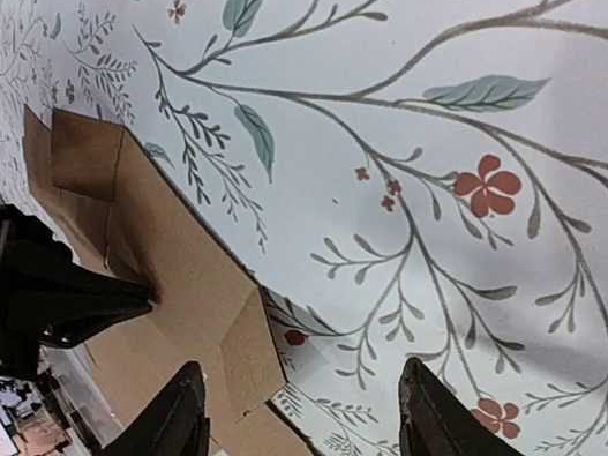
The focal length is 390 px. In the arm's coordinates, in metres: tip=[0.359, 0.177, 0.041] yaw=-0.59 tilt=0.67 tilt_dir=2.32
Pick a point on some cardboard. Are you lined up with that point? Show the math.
Cardboard: pixel (132, 230)
Going straight down, the gripper lands at: (366, 317)
Gap right in the image ≈ -0.143 m
Gap up in the image ≈ -0.006 m, ignoring height (the point only appears above the landing spot because of the viewpoint)
Image right, in the arm's axes = (cos(yaw), sin(yaw)) = (cos(-0.59), sin(-0.59)) = (0.831, -0.556)
Image up, in the arm's axes = (-sin(yaw), cos(yaw)) = (0.556, 0.831)
Move = gap right × image right + gap up × image up = -0.143 × (0.831, -0.556) + (-0.006) × (0.556, 0.831) = (-0.122, 0.075) m
New position = tip + move = (0.359, 0.177) + (-0.122, 0.075) = (0.237, 0.252) m
Distance to move = √((-0.122)² + 0.075²) = 0.143 m
Lined up (within 0.02 m)? 0.143 ≥ 0.02, so no
